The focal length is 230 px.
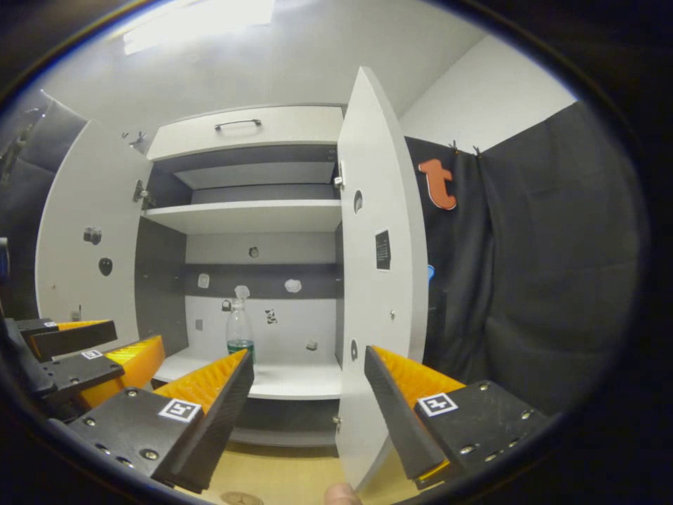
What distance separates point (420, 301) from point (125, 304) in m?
0.525

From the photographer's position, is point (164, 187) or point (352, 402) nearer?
point (352, 402)

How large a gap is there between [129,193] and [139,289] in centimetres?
25.8

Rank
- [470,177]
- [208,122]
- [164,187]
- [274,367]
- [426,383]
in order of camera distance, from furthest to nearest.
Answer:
1. [470,177]
2. [274,367]
3. [164,187]
4. [208,122]
5. [426,383]

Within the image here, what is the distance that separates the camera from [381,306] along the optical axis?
241 millimetres

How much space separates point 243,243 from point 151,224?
1.029ft

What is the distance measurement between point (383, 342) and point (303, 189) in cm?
60.5

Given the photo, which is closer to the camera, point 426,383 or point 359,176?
point 426,383

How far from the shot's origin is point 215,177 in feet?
1.840

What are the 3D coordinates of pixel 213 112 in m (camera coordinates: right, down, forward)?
(-0.303, -0.426, 0.416)

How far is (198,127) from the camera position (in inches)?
15.93

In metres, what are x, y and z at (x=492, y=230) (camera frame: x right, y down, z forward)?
(0.733, -0.118, 0.862)

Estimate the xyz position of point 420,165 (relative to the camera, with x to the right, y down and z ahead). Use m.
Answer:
(0.376, -0.423, 0.868)

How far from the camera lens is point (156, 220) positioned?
44.0 centimetres

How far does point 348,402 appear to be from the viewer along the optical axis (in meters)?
0.340

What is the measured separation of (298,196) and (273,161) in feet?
0.639

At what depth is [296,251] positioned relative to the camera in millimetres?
735

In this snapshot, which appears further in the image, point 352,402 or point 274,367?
point 274,367

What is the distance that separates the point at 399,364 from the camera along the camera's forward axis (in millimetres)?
118

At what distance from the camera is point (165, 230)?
0.498 metres

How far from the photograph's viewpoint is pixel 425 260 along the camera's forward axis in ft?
0.591

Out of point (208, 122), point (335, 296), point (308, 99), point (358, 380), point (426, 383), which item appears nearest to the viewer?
point (426, 383)

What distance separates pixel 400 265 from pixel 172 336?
67.0 centimetres
